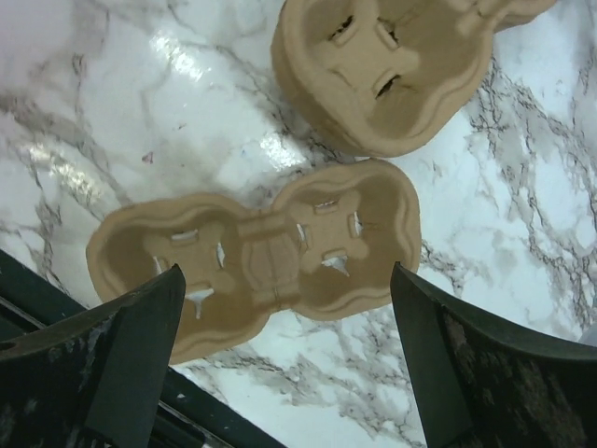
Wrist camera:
fingertip advance needed to reach the single brown pulp carrier at pixel (260, 253): 5.6 centimetres
sideways move to the single brown pulp carrier at pixel (260, 253): Left by 1.9 centimetres
